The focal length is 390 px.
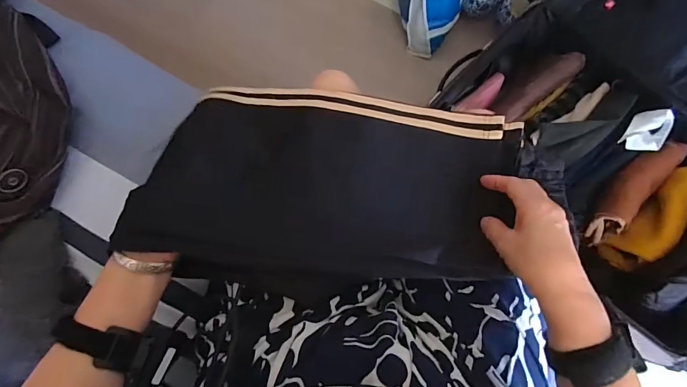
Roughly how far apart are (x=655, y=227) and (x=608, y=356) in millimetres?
686

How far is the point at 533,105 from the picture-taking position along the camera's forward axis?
93.2 cm

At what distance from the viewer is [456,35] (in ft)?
3.64

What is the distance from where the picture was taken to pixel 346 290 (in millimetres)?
440

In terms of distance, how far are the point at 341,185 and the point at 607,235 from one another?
0.69 m

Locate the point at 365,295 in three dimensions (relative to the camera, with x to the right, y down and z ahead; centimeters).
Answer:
(2.5, 11.7, 45.2)

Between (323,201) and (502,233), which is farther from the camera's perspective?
(323,201)

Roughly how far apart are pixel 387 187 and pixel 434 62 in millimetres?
805

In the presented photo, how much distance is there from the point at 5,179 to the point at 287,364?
17.30 inches

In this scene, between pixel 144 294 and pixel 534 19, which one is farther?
pixel 534 19

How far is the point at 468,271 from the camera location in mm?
430

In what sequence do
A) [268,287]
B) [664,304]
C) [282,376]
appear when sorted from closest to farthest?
[282,376] → [268,287] → [664,304]

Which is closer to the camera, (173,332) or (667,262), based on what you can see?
(173,332)

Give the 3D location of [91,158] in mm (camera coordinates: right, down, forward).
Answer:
(-347, -48, 539)

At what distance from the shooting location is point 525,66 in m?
1.01

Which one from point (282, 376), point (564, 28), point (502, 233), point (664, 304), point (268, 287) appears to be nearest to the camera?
point (282, 376)

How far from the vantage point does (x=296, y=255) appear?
1.444ft

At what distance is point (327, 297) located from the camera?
43.0cm

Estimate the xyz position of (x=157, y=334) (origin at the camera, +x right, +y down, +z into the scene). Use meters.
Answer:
(-0.191, 0.145, 0.402)

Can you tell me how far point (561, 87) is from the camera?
36.14 inches

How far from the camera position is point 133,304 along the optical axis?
37.8cm

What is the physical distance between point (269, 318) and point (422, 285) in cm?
17.9

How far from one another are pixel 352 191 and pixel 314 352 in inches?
7.14
